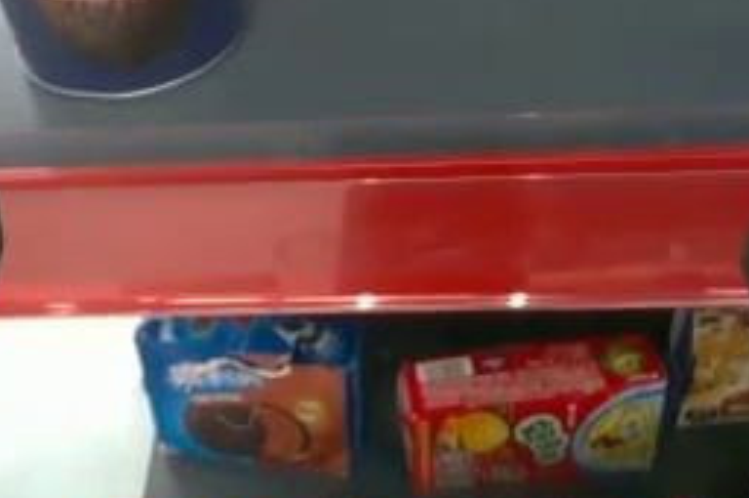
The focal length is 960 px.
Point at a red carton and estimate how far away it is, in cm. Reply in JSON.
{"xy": [519, 414], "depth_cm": 54.9}
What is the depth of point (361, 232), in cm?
24.1
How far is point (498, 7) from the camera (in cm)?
25.7
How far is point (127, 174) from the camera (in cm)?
24.3
